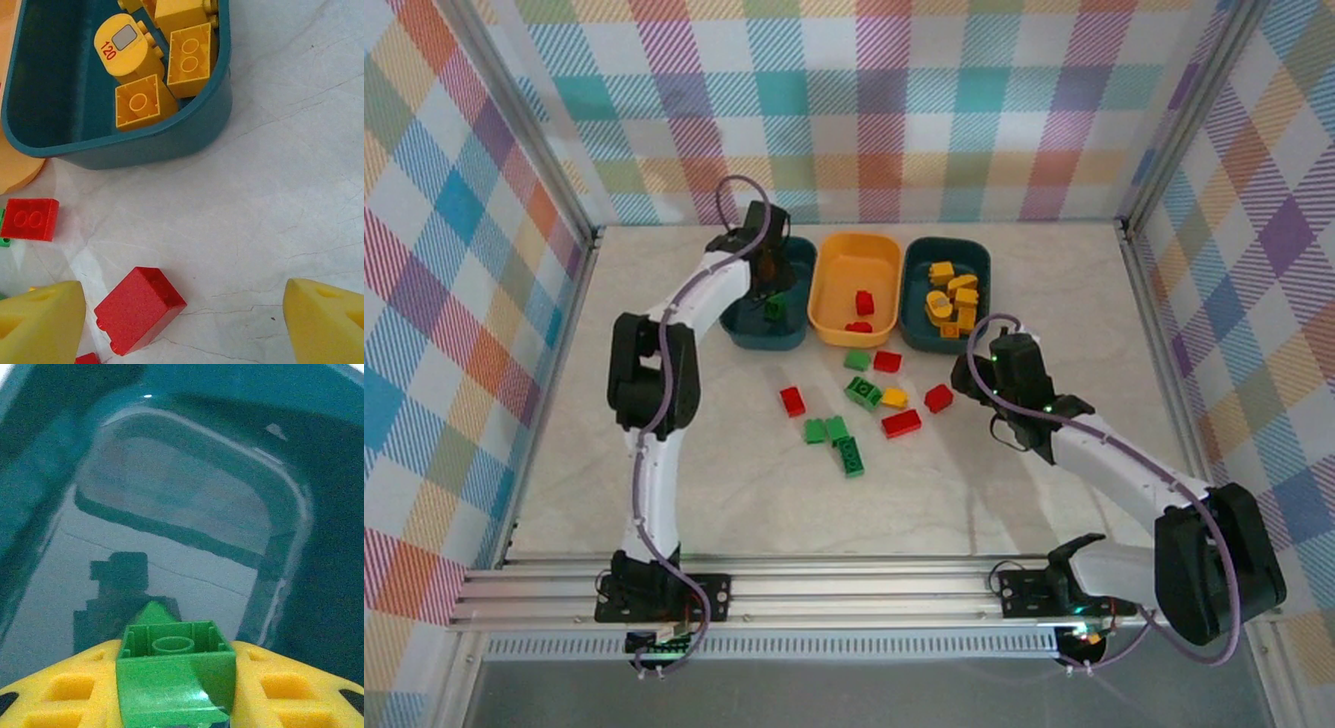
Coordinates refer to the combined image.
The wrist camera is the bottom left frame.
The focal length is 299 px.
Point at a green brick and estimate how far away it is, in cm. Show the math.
Position in the image: (175, 663)
Opposite edges: (116, 677), (235, 670)
Apparent span = √((235 - 116)² + (677 - 670)²) = 119 px
Actual span ≈ 2.9 cm
Distance = focal length · actual span / apparent span = 299 · 2.9 / 119 = 7.3 cm
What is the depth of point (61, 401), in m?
0.117
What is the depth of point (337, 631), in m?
0.133
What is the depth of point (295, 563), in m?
0.173
